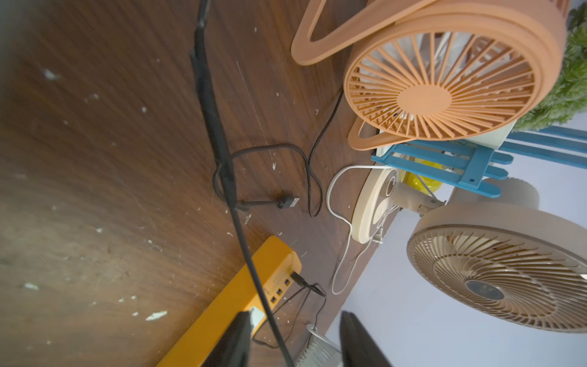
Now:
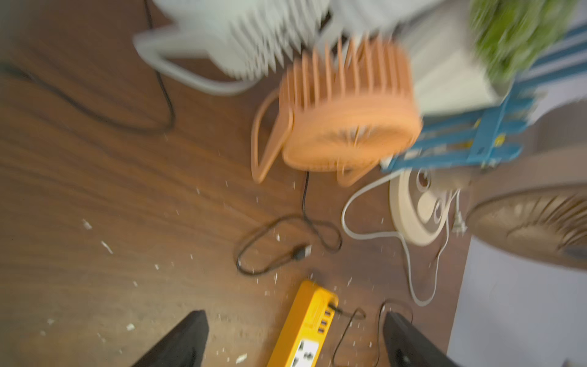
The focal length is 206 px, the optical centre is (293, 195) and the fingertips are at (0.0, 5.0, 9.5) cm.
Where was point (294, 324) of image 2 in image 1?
[249, 284]
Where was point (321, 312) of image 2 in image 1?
[282, 279]
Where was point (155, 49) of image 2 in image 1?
out of view
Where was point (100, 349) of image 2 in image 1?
out of view
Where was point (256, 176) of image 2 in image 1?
[304, 56]
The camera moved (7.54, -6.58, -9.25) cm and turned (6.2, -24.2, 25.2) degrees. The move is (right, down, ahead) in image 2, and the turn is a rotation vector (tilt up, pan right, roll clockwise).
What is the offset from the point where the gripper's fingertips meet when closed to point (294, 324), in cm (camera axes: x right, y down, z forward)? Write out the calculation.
Match in image 1: (249, 284)
Lens distortion: small
Corrected for the turn = (249, 284) rotated by (-6.2, 24.2, -25.2) degrees = (387, 307)
Parallax in x = 387 - 294 = 93 px
Pixels from centre = 387 - 293 = 94 px
Depth = (focal length · move right - pixels from centre · move ahead) / parallax = (206 · 7.54 - 94 · (-9.25)) / 93 = (1553.24 - (-869.5)) / 93 = 2422.74 / 93 = 26.1 cm
Right of the camera ≈ 0.2 cm
Down from the camera ≈ 15.2 cm
Offset = (right, down, depth) - fingertips = (0.2, 15.2, 26.1) - (0.0, 5.0, 9.5) = (0.2, 10.2, 16.6) cm
Is that point where the fingertips would close? no
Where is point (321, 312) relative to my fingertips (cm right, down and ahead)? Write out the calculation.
Match in image 1: (282, 279)
Lens distortion: small
Corrected for the turn = (282, 279) rotated by (-6.2, 24.2, -25.2) degrees = (422, 292)
Parallax in x = 422 - 321 = 101 px
Pixels from centre = 422 - 293 = 129 px
Depth = (focal length · move right - pixels from centre · move ahead) / parallax = (206 · 7.54 - 129 · (-9.25)) / 101 = (1553.24 - (-1193.25)) / 101 = 2746.49 / 101 = 27.2 cm
Right of the camera ≈ 3.7 cm
Down from the camera ≈ 14.4 cm
Offset = (right, down, depth) - fingertips = (3.7, 14.4, 27.2) - (0.0, 5.0, 9.5) = (3.7, 9.4, 17.7) cm
Is that point where the fingertips would close? no
